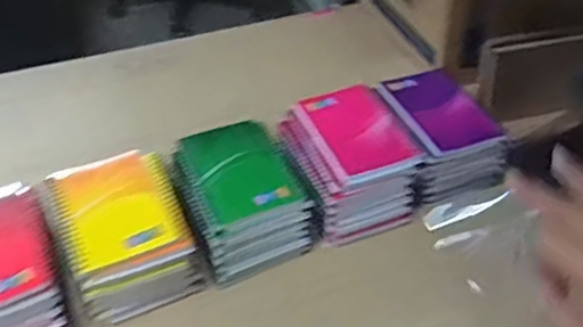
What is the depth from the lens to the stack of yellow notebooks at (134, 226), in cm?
59.7
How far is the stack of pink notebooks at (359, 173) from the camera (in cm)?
67.1
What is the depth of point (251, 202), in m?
0.60
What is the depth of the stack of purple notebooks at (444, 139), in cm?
69.7
